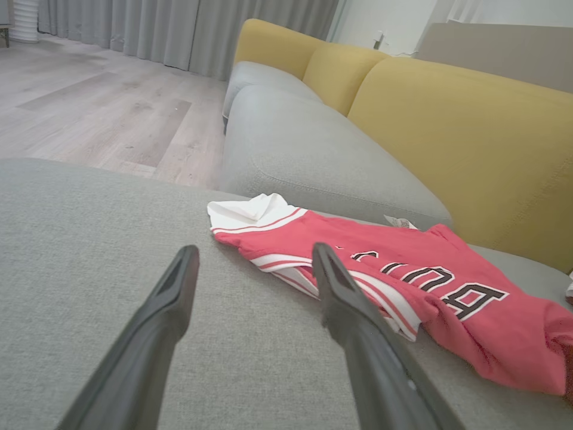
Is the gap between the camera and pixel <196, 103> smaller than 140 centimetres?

no

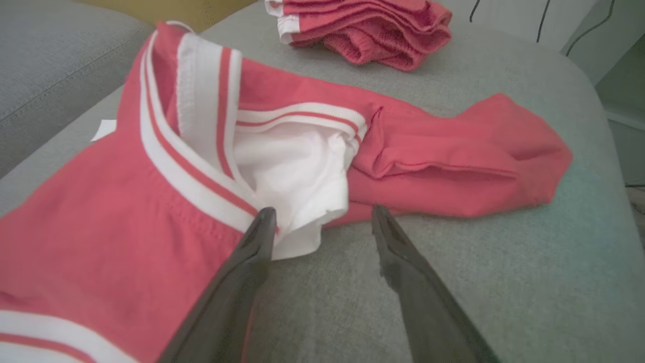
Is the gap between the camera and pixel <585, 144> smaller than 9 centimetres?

no

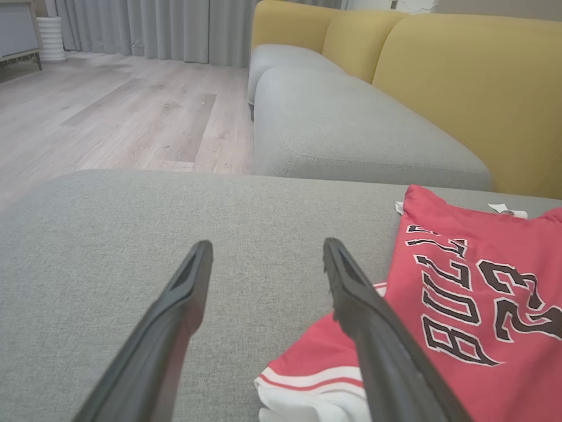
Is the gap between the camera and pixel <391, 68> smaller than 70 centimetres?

no

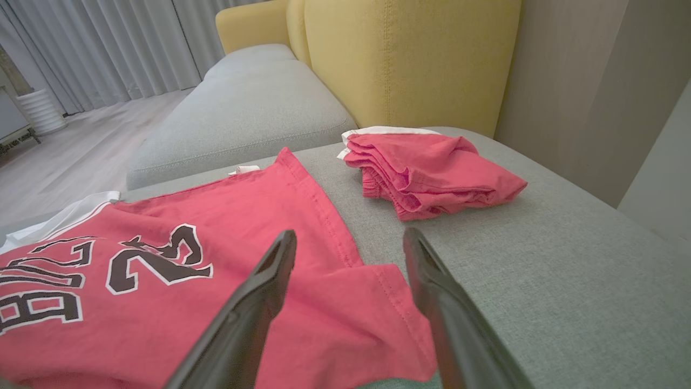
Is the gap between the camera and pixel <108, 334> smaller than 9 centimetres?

no

